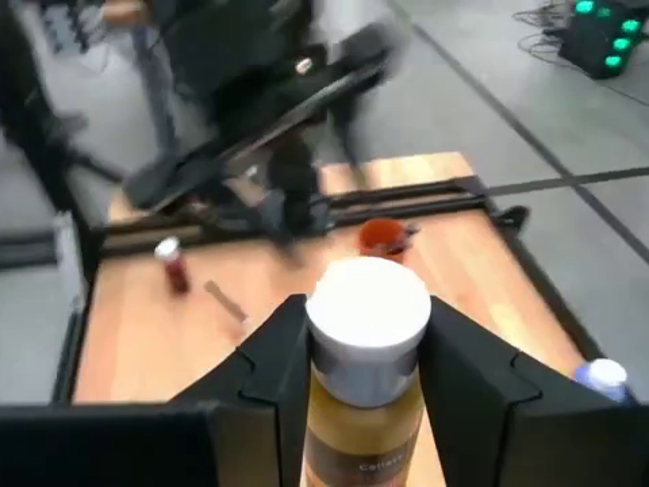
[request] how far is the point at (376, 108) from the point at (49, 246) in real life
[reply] 93.8 inches.
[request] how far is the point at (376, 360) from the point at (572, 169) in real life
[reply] 106.3 inches.
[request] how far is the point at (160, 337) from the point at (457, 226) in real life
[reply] 21.8 inches.
